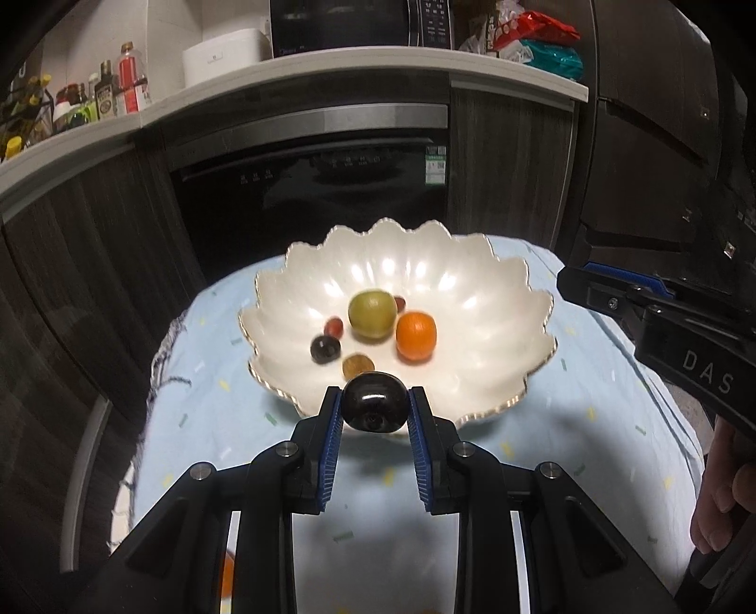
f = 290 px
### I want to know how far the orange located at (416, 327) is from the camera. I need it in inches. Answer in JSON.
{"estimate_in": 9.5}

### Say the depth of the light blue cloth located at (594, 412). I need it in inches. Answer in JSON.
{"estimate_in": 7.9}

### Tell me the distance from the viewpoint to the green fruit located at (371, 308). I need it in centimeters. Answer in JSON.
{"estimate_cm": 26.1}

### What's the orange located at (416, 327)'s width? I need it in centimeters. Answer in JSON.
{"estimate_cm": 3.5}

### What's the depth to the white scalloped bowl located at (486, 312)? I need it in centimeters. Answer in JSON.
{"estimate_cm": 29.2}

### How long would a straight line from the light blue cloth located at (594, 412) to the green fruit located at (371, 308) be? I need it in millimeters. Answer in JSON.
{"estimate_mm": 234}

